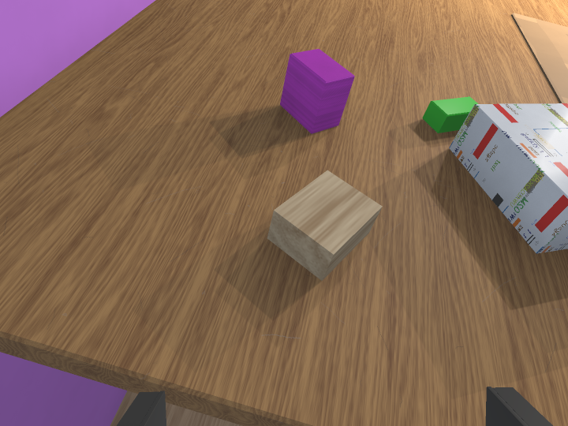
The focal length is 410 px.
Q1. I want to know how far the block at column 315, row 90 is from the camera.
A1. 35.0 centimetres

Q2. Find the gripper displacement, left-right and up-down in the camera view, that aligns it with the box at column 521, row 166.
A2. Right 17.2 centimetres and up 8.2 centimetres

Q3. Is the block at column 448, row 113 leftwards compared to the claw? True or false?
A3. False

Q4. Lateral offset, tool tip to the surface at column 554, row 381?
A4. Right 14.8 centimetres

